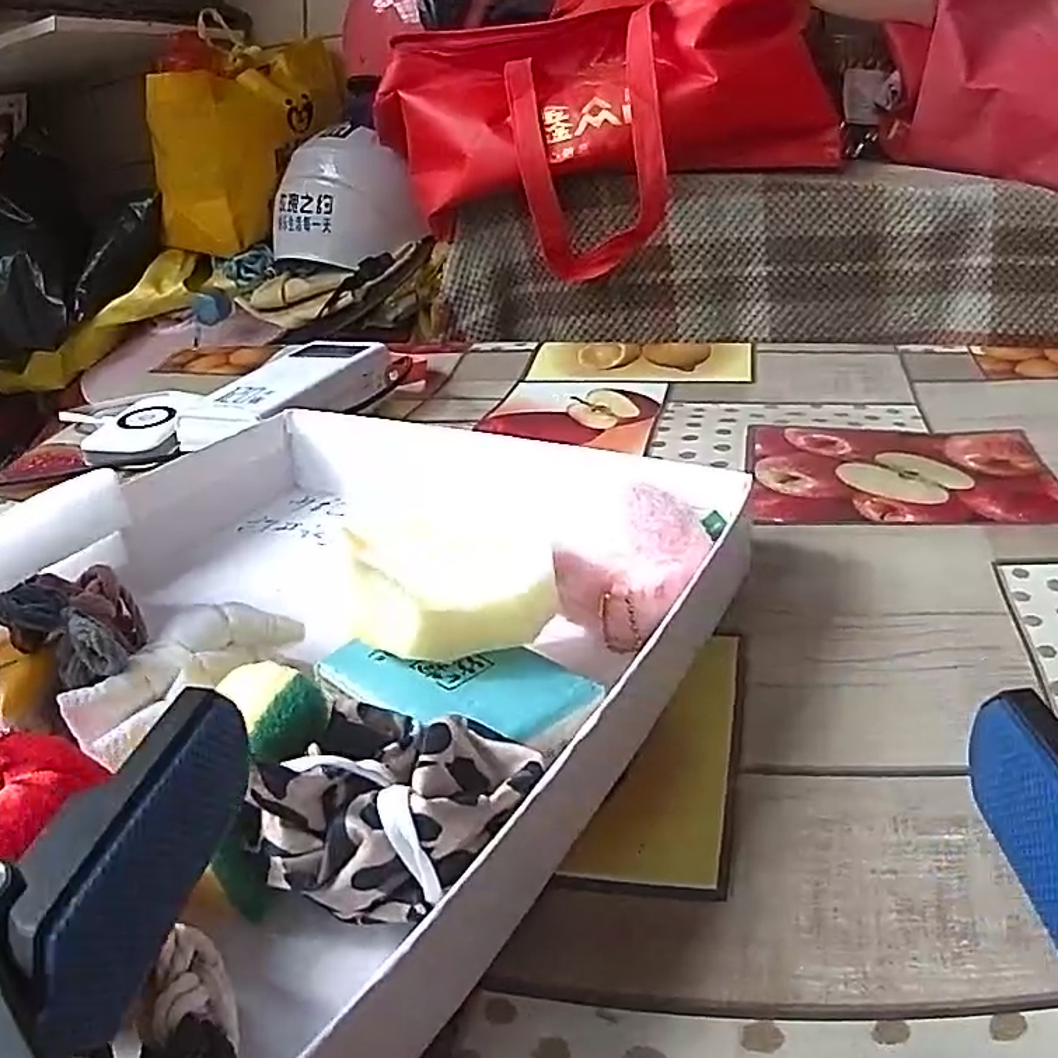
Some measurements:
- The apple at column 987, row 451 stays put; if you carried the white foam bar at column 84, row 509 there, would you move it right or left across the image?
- right
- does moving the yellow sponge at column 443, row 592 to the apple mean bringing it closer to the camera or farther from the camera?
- farther
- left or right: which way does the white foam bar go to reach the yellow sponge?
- right
